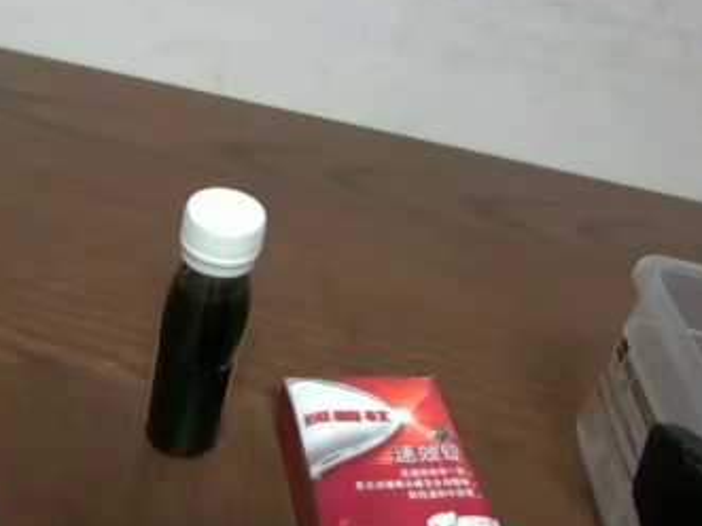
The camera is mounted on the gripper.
> If the arm reached for the image centre instead of the white cap near (225, 215), which way would it be off from the white cap near (225, 215), right or left?
Right
> If the robot turned its wrist camera as little as possible so that the bottle near (206, 314) just slipped out of view, would it turn right or left?
Right
